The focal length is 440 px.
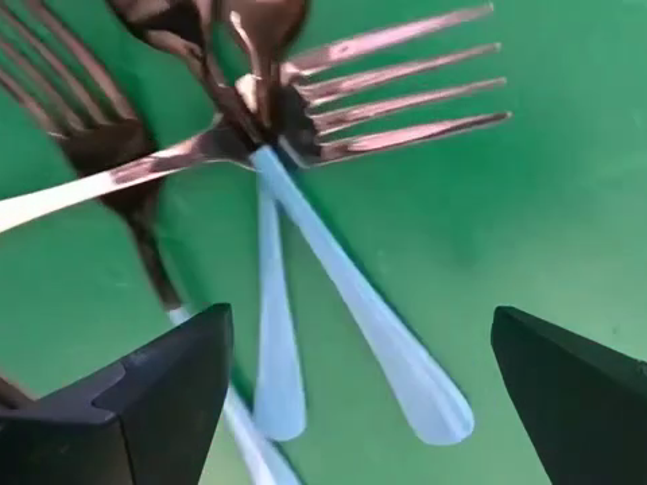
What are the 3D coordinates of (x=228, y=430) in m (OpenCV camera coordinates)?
(-0.035, 0.069, 0.159)

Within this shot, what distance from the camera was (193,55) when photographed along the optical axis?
0.111 meters

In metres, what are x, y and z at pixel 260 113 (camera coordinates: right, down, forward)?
(-0.016, -0.033, 0.113)

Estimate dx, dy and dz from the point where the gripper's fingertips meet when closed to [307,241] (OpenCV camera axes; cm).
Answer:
(-1.5, -2.0, 1.7)

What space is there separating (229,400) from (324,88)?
0.356 ft

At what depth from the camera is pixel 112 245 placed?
0.139m

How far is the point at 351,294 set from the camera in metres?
0.131

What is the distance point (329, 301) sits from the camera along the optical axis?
134mm

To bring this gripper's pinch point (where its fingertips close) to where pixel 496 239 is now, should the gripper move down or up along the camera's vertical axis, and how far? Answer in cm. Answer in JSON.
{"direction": "up", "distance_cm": 2.1}

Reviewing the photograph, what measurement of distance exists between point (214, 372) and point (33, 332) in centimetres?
11.0

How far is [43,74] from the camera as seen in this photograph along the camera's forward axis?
0.119 meters

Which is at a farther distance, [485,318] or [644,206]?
[485,318]

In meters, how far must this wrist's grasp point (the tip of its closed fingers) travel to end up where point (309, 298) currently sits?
0.029

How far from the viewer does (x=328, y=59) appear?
0.350ft

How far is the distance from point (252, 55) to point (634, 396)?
10.4cm

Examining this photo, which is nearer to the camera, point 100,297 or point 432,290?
point 432,290

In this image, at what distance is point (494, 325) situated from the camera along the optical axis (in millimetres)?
106

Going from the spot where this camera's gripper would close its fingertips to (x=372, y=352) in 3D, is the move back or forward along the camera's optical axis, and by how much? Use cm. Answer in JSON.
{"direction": "forward", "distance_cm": 2.9}

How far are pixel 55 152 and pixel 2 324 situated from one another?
7.8 cm

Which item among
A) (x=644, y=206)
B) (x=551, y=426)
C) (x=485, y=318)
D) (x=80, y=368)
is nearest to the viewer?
(x=551, y=426)

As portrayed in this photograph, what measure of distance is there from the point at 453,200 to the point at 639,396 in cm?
6.5

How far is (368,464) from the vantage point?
15.7 cm

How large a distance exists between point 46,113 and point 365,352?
118mm

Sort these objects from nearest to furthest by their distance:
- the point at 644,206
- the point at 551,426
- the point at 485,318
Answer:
the point at 551,426
the point at 644,206
the point at 485,318

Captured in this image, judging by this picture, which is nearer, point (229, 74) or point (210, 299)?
point (229, 74)

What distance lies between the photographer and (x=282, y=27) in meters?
0.104

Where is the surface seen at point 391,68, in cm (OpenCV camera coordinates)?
(1.6, -4.2, 10.6)
